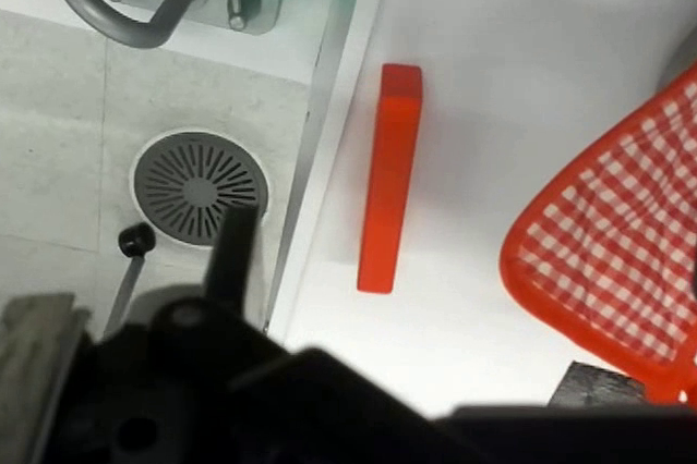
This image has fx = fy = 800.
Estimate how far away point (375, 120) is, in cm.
30.1
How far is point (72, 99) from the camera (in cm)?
129.9
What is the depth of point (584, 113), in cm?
31.7
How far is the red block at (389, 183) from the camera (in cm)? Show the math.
Actual span ≈ 9.4 cm
Opposite edges: (376, 293), (404, 64)
Span in pixels = √((404 - 376)² + (293 - 64)²) = 231 px
Distance = focal length · actual span / span in pixels = 800 · 9.4 / 231 = 32.6 cm
